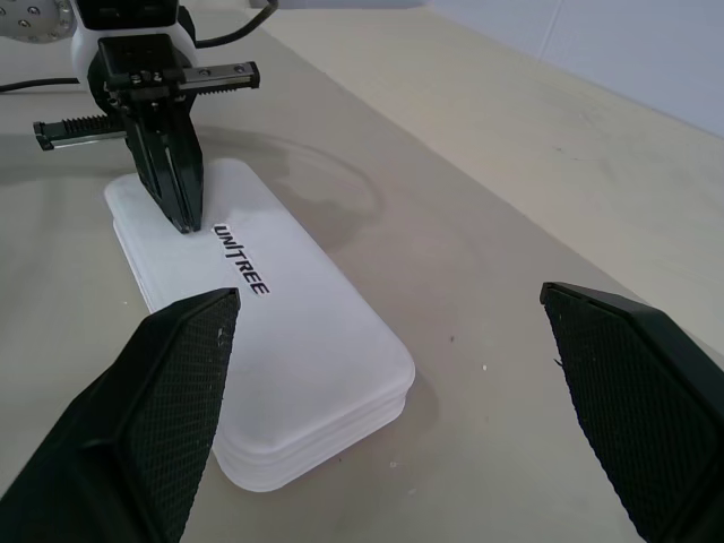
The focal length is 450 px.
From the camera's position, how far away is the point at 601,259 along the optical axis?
12.78 inches

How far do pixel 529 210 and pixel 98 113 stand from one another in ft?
1.165

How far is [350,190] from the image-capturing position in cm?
33.3

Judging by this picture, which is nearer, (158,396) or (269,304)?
(158,396)

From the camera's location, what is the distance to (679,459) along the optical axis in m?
0.061

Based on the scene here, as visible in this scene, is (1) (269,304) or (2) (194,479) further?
(1) (269,304)

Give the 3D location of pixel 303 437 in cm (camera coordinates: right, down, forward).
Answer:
(-1.9, 6.0, 15.9)

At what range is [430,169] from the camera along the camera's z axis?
0.380m

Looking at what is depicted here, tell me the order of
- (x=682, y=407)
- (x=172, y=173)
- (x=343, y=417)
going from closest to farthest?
(x=682, y=407) < (x=343, y=417) < (x=172, y=173)

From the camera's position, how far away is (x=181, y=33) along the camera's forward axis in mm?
251

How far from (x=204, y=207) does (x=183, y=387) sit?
0.640 feet

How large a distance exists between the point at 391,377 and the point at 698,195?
40.5 cm

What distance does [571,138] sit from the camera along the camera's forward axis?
0.482 m

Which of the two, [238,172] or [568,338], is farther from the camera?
[238,172]

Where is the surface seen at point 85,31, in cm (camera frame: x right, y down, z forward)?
(-14.0, -12.2, 22.8)

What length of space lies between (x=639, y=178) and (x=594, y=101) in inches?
8.03

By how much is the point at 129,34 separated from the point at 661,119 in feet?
1.992

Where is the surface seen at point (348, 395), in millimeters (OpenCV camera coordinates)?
(-3, 49, 174)

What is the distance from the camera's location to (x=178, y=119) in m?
0.243

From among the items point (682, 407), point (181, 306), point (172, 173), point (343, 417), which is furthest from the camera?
point (172, 173)

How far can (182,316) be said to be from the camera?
7.7 centimetres

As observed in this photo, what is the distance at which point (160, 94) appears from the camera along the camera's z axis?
229mm

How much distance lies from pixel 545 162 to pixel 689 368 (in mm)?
409
